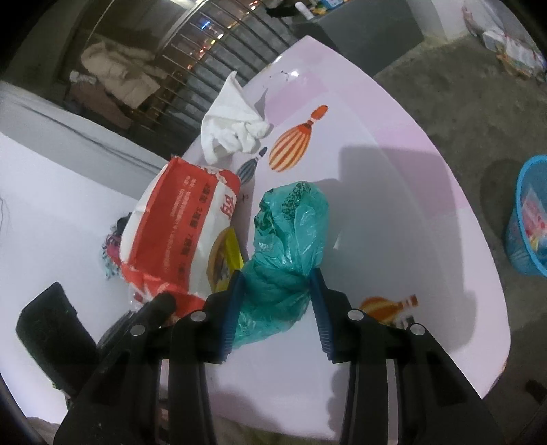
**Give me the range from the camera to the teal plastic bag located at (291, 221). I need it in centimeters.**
Close to 12.3 centimeters.

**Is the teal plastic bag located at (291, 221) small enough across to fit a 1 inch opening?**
No

